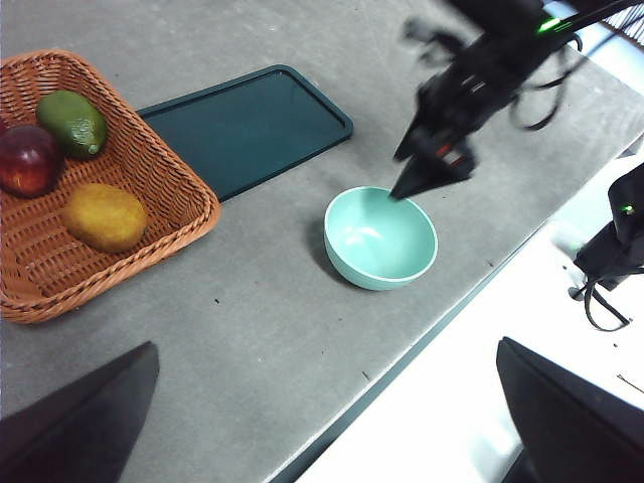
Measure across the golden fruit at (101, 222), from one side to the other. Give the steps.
Physical size: about 5.8 cm
Edges: (90, 245), (119, 188)
Size in the image = sqrt((119 - 90)^2 + (245 - 188)^2) = 64 px
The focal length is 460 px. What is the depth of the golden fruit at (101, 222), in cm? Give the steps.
Depth = focal length * physical size / size in the image = 460 * 5.8 / 64 = 41.7 cm
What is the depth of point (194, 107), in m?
0.582
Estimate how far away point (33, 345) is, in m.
0.380
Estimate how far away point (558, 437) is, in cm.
9.4
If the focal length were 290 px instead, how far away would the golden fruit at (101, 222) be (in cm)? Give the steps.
Depth = focal length * physical size / size in the image = 290 * 5.8 / 64 = 26.3 cm
